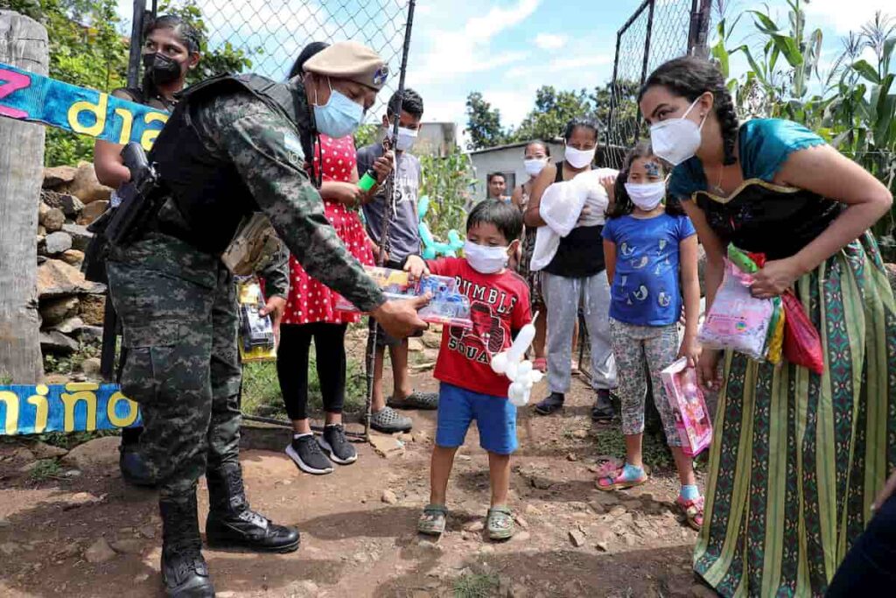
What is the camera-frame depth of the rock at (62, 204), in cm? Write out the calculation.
Opposite edges: (42, 190), (81, 213)
True size parallel to the image plane ≈ 36.7 cm
Size in the image = √((81 - 42)² + (213 - 190)²) = 45 px
Focal length ≈ 630 px
Depth = focal length × true size / size in the image = 630 × 36.7 / 45 = 513.8 cm
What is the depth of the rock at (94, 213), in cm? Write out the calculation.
Opposite edges: (77, 222), (107, 200)
True size parallel to the image plane ≈ 31.7 cm
Size in the image = √((107 - 77)² + (222 - 200)²) = 37 px
Depth = focal length × true size / size in the image = 630 × 31.7 / 37 = 539.8 cm
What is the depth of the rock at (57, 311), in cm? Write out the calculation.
Opposite edges: (39, 313), (79, 304)
True size parallel to the image plane ≈ 30.4 cm
Size in the image = √((79 - 39)² + (313 - 304)²) = 41 px
Depth = focal length × true size / size in the image = 630 × 30.4 / 41 = 467.1 cm
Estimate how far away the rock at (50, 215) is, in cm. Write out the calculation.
Opposite edges: (47, 205), (47, 232)
True size parallel to the image plane ≈ 21.2 cm
Size in the image = 232 - 205 = 27 px
Depth = focal length × true size / size in the image = 630 × 21.2 / 27 = 494.7 cm
